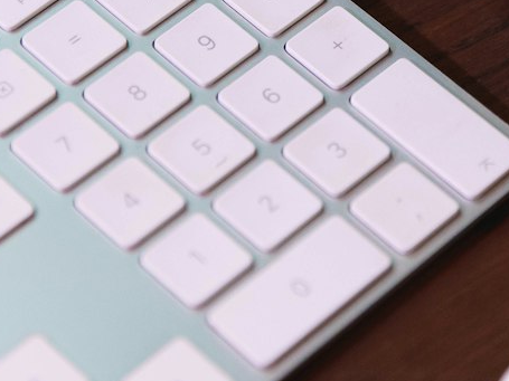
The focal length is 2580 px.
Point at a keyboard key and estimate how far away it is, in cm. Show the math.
Location: (298, 293)
Edge pixels: (228, 343), (369, 240)
Apparent span = √((369 − 228)² + (343 − 240)²) = 175 px
True span ≈ 3.5 cm
Distance = focal length × true span ÷ apparent span = 2580 × 3.5 ÷ 175 = 51.6 cm
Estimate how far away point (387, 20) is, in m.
0.57
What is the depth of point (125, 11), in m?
0.56
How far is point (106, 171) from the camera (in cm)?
53.4
